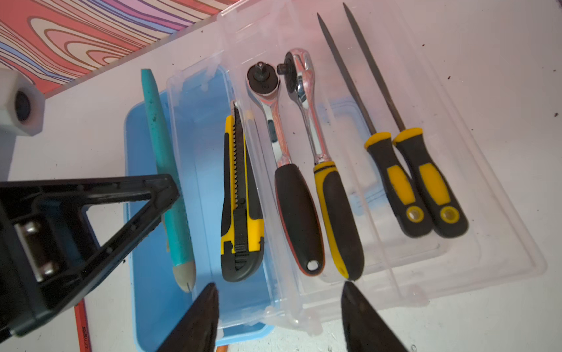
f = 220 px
Can you tell how much farther the camera is from the surface at (x=141, y=17) than from the surface at (x=331, y=336)?
=> 6.1 inches
I'd like the distance from the camera to the surface at (x=327, y=212).
=> 5.4 inches
Find the depth of the surface at (x=71, y=99).
=> 18.0 inches
How far off is the surface at (x=134, y=65) from whoever took this picture?
=> 16.3 inches
Give me the depth of the surface at (x=477, y=89).
=> 9.2 inches
Measure the straight-line distance from the surface at (x=465, y=282) to the surface at (x=477, y=89).
=> 7.1 inches
Guess how far the surface at (x=465, y=282) is from the lens.
=> 8.2 inches
